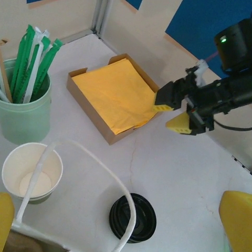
Of the surface at 218,234 and the takeout coffee cup seen at 30,171, the more distant from the viewpoint is the surface at 218,234.
Depth comparison of the surface at 165,222 and the surface at 21,121: the farther is the surface at 165,222.
The depth of the surface at 198,241 is 46.7 cm.
The surface at 137,185 has a depth from the camera of 48.7 cm.
